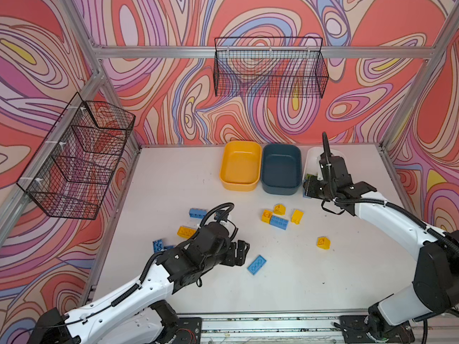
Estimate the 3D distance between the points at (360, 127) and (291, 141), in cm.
32.6
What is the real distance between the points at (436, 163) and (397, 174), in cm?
26.6
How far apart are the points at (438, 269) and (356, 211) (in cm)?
20.5
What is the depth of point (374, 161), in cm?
121.8
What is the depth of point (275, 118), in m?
1.185
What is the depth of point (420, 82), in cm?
101.6
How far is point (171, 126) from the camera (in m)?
1.206
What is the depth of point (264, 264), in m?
0.872
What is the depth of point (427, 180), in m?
0.996
